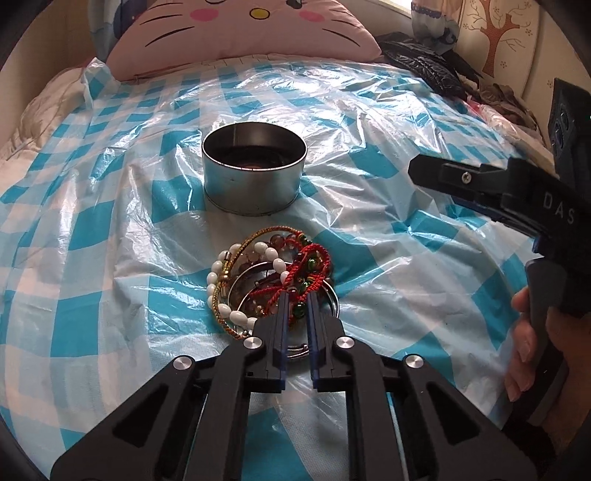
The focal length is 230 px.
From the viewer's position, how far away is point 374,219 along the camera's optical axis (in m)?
0.209

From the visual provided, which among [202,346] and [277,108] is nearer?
[202,346]

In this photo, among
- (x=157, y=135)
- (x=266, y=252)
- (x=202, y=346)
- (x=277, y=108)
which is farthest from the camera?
(x=277, y=108)

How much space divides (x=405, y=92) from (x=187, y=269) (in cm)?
66.5

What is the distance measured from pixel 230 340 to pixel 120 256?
0.114 metres

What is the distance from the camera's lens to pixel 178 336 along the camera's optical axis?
10.8cm

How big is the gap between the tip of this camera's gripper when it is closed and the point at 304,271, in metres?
0.022

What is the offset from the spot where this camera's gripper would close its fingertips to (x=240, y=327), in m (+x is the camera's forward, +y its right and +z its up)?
(-0.009, -0.030, -0.014)

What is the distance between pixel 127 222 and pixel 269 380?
0.185m

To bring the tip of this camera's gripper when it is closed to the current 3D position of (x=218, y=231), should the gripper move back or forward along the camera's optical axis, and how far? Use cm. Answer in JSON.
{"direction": "forward", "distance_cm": 5.1}

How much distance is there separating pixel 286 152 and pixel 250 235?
0.101 m

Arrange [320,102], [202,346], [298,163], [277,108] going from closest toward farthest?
[202,346], [298,163], [277,108], [320,102]

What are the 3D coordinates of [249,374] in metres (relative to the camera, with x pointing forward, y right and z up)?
(0.066, -0.015, -0.045)

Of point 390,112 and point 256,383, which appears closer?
point 256,383

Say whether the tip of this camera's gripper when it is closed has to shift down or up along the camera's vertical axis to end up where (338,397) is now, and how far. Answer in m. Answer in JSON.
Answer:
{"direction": "down", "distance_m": 0.047}

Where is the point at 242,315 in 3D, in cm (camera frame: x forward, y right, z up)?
(12.1, -2.9, -4.2)

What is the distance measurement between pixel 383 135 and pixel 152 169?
295 millimetres

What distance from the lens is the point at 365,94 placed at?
489mm

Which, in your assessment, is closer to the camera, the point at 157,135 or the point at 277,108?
the point at 157,135

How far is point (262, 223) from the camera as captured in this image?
0.198 meters

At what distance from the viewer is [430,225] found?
0.666 feet

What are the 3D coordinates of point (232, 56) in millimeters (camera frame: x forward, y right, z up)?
(599, -220, 664)

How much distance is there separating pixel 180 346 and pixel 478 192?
0.168m

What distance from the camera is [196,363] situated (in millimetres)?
66

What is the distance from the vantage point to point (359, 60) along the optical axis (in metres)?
0.685

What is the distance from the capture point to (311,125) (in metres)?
0.298

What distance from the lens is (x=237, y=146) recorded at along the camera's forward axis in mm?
234
